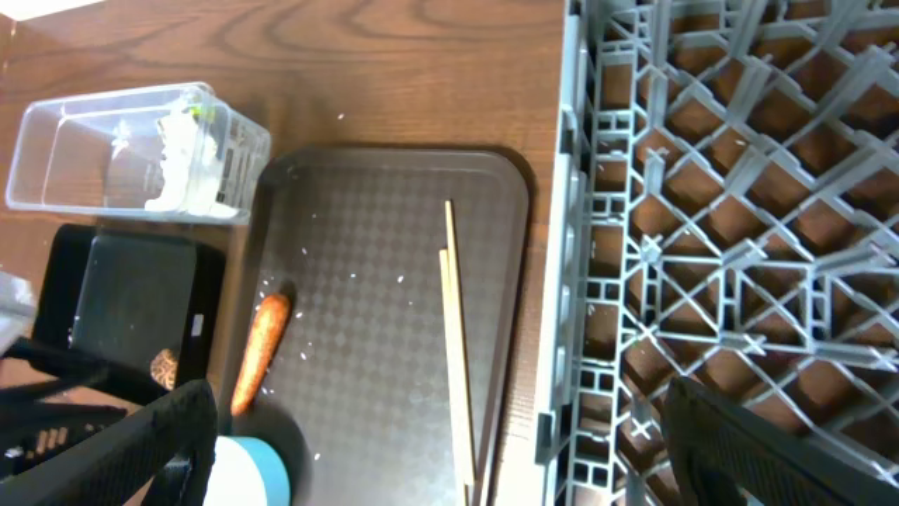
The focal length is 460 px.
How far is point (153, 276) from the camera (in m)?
0.561
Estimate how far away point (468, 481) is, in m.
0.373
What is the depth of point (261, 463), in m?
0.418
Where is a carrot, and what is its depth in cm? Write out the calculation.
Pixel: (270, 322)
Endpoints: (233, 413), (280, 296)
Size in the image = sqrt((280 - 233)^2 + (413 - 296)^2) = 126 px
Physical size: about 13.4 cm
Depth = focal length * physical size / size in the image = 460 * 13.4 / 126 = 48.9 cm
